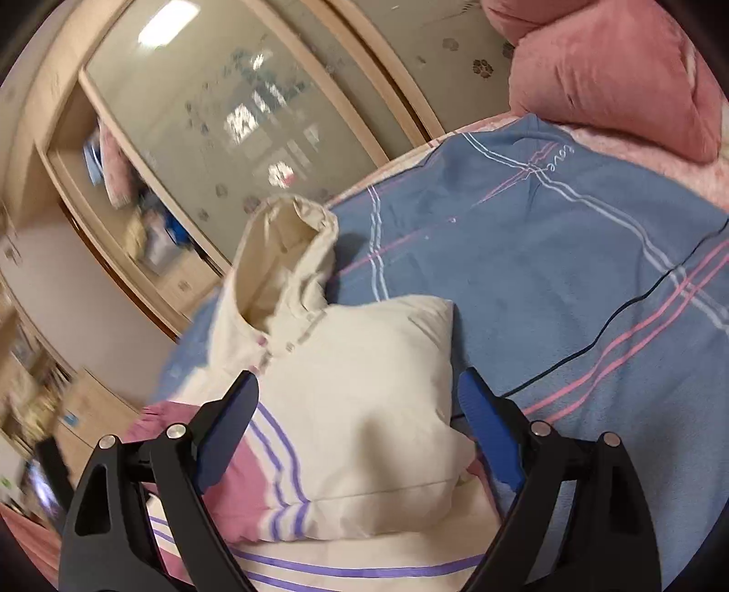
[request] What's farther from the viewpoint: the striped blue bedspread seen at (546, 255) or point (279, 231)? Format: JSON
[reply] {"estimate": "point (279, 231)"}
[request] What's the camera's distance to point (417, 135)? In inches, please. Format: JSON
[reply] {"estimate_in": 34.7}
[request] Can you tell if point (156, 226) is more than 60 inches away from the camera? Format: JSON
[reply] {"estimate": false}
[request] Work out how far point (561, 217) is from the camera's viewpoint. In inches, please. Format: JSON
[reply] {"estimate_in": 10.7}
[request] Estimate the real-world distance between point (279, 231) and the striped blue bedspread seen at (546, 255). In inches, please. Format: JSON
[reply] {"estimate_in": 17.7}
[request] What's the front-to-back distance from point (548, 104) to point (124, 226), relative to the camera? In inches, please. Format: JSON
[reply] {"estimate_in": 28.2}
